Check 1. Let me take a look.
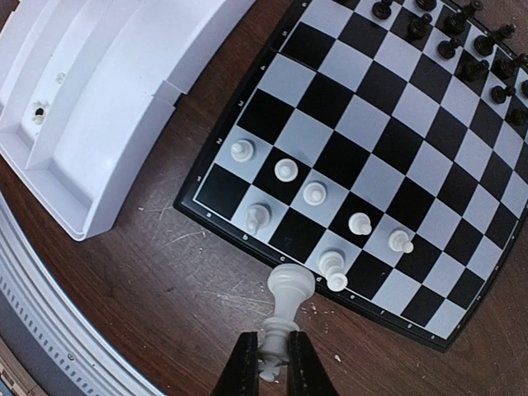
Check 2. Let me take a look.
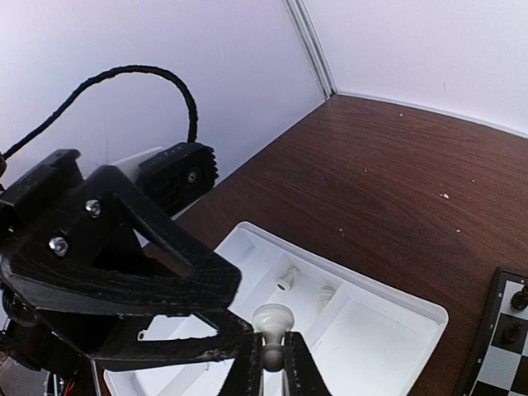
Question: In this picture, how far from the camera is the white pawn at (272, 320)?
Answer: 9.0 cm

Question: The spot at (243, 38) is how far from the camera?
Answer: 51.8 cm

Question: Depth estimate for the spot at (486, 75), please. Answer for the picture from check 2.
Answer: 31.7 cm

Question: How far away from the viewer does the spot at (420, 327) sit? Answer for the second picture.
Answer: 20.0 cm

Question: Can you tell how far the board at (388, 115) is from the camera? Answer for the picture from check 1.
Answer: 18.7 cm

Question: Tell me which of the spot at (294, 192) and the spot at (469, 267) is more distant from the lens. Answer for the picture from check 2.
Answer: the spot at (294, 192)

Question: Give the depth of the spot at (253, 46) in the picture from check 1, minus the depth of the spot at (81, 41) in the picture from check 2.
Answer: -14.7 cm

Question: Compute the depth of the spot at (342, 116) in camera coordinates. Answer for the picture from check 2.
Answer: 53.1 cm

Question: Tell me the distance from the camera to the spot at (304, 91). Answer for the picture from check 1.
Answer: 19.1 cm

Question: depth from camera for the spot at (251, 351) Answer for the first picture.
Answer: 7.9 cm

